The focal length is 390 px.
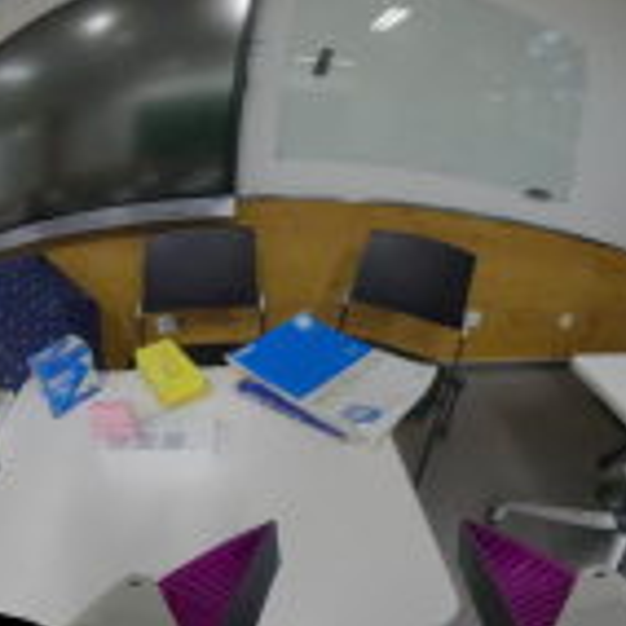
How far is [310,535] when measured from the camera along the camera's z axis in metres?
0.39

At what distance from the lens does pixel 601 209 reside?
175.3cm

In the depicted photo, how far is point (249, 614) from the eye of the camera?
0.10m

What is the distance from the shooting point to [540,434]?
5.497 feet

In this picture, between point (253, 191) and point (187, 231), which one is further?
point (253, 191)

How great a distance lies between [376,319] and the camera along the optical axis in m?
1.88

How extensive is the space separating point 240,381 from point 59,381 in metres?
0.33

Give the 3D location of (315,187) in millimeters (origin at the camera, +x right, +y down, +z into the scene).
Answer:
(-4, -535, 1578)

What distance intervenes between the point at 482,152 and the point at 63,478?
186.8cm

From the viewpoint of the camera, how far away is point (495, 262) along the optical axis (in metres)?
1.82

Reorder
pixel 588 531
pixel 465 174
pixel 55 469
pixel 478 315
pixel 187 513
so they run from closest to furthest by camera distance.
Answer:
pixel 187 513
pixel 55 469
pixel 588 531
pixel 465 174
pixel 478 315

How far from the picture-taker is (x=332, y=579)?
341 millimetres

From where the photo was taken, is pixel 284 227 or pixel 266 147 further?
pixel 284 227

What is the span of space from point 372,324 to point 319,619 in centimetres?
164.2

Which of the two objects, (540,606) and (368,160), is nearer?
(540,606)

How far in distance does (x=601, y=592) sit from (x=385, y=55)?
171.5 cm

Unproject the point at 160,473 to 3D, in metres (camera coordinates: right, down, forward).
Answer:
(-0.216, 0.207, 0.466)

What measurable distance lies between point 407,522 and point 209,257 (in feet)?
3.82

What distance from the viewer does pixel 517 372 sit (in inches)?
87.21

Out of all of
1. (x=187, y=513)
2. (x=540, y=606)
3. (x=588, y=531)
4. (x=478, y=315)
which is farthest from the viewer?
(x=478, y=315)

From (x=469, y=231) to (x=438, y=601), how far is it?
170.2cm

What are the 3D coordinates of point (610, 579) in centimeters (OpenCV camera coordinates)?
(8.5, 7.5, 6.5)

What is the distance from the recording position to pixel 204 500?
0.43 meters
